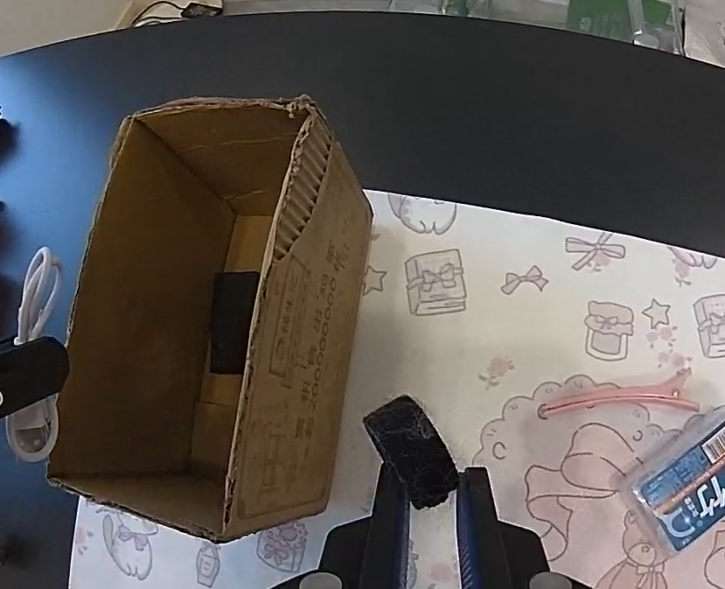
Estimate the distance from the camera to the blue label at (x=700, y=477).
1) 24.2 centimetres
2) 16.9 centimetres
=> 1) 24.2 centimetres
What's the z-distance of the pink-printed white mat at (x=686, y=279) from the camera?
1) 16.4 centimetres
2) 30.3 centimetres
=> 2) 30.3 centimetres
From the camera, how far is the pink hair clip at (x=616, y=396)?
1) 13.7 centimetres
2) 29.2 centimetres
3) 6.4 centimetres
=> 2) 29.2 centimetres
